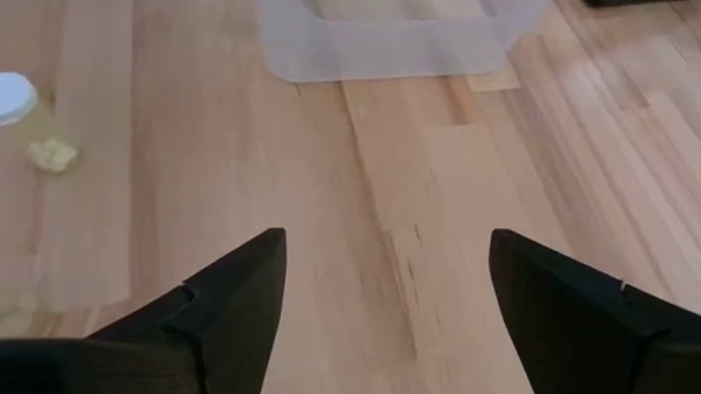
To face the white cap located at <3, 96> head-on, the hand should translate 18 cm to the left and 2 cm up.
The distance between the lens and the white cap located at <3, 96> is 21 cm.
